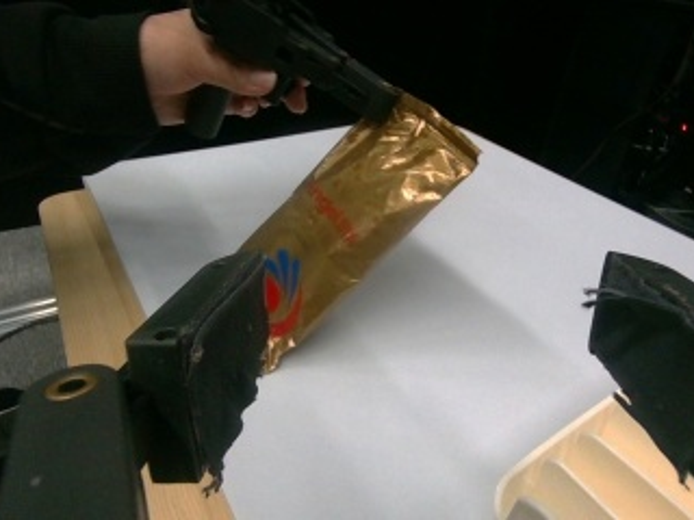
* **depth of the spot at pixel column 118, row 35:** 11.7 inches.
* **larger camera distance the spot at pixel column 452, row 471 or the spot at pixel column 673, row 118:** The spot at pixel column 673, row 118.
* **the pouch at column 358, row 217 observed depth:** 11.3 inches.
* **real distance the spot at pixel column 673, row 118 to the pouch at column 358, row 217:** 72.6 inches.
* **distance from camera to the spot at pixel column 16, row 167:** 13.4 inches.
